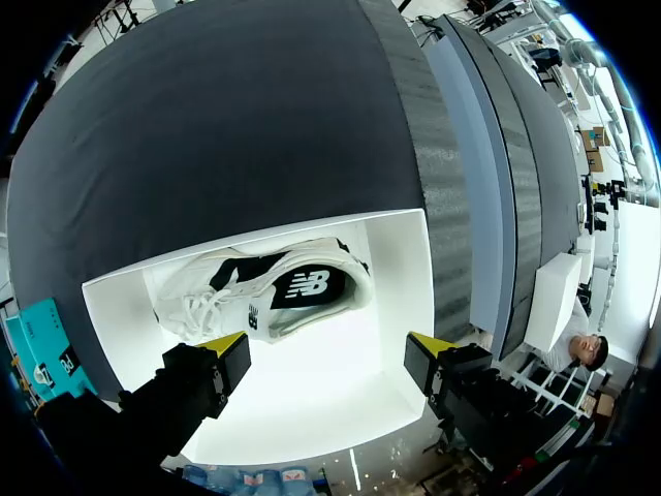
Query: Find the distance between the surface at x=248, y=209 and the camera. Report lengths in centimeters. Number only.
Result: 28.4
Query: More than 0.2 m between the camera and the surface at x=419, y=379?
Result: no
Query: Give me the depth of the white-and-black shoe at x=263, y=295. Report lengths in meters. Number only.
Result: 0.190
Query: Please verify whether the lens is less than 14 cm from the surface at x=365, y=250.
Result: no
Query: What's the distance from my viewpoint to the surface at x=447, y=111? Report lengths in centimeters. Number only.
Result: 34.5
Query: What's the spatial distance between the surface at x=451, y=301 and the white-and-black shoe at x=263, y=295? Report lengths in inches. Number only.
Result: 15.0
